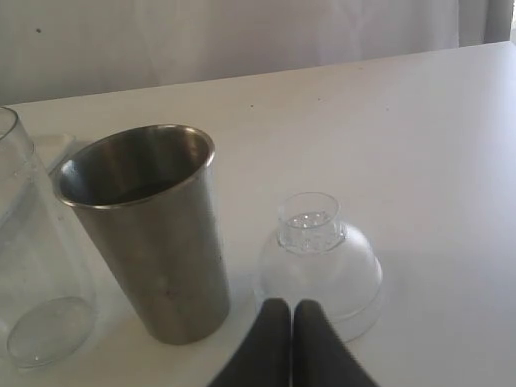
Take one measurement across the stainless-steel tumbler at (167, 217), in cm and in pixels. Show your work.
Real size ~ 13.8 cm
Endpoints: (112, 135), (228, 307)
Size in the image = sqrt((228 - 112)**2 + (307 - 135)**2) = 207 px
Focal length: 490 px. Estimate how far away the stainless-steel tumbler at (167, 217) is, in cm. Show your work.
Depth = focal length * real size / size in the image = 490 * 13.8 / 207 = 32.7 cm
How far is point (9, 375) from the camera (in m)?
0.335
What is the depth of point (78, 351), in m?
0.344
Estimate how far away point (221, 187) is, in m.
0.493
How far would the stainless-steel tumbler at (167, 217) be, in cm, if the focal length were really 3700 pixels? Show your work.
Depth = focal length * real size / size in the image = 3700 * 13.8 / 207 = 246.7 cm
